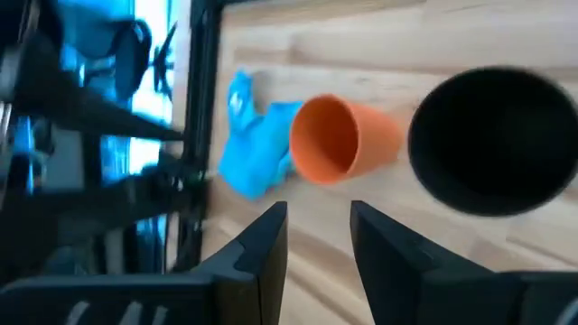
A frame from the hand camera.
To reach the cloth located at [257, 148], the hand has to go left.
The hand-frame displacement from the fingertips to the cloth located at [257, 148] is 6.0 cm to the left, 6.6 cm down and 28.8 cm forward.
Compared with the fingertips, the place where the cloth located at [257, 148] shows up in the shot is higher.
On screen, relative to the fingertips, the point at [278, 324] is lower.
